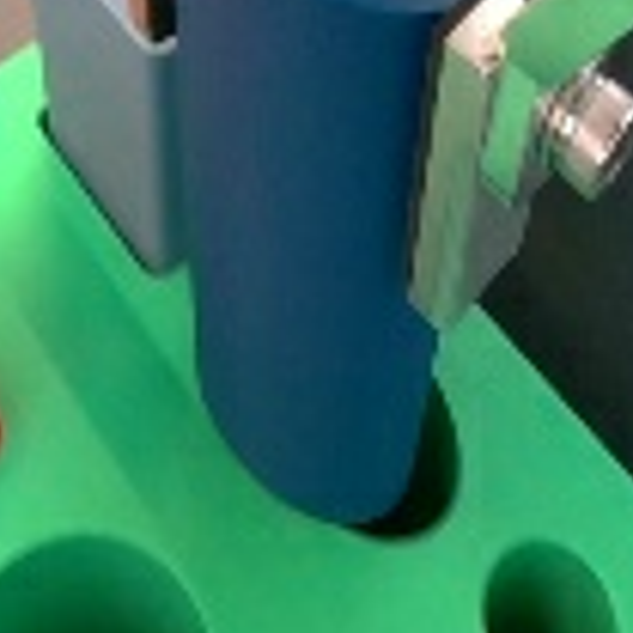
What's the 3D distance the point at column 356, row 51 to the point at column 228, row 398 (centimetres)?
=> Approx. 7.4 cm
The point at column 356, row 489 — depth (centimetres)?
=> Approx. 19.3 cm
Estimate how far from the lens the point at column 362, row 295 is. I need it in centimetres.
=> Approx. 16.4 cm
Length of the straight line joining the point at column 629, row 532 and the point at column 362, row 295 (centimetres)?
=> Approx. 7.5 cm
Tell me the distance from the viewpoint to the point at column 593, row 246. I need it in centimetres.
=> Approx. 24.0 cm
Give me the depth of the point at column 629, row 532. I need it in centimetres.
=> Approx. 19.8 cm
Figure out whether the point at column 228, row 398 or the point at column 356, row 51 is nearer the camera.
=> The point at column 356, row 51
